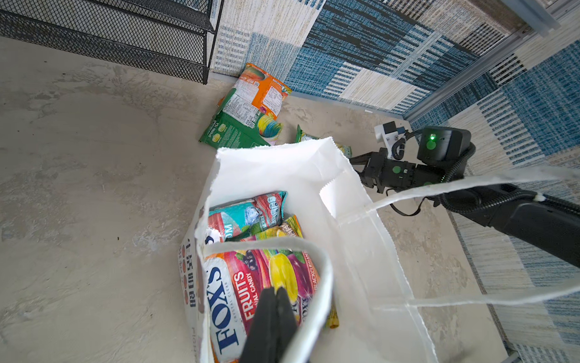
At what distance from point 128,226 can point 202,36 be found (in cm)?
36.4

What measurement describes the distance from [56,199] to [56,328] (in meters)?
0.161

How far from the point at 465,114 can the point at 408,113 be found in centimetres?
17.8

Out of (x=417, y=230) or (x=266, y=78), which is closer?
(x=266, y=78)

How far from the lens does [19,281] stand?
0.806 feet

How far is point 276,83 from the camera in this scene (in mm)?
545

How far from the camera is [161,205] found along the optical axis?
13.91 inches

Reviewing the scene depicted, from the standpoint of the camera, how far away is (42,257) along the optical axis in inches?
10.35

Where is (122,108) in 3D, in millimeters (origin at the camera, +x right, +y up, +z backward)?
(-315, 128, -380)

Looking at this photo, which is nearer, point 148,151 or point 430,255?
point 148,151

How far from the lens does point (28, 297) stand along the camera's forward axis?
24.5cm

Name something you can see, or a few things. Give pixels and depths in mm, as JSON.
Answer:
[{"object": "teal packet", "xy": [244, 214], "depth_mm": 284}]

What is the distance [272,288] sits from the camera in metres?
0.090

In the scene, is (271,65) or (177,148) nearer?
(177,148)

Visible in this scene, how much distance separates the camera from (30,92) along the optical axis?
1.045ft

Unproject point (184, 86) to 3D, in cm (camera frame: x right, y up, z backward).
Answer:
(-23.6, 19.9, -46.1)

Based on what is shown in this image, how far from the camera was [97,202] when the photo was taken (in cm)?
31.2

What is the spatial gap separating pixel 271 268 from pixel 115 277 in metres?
0.229
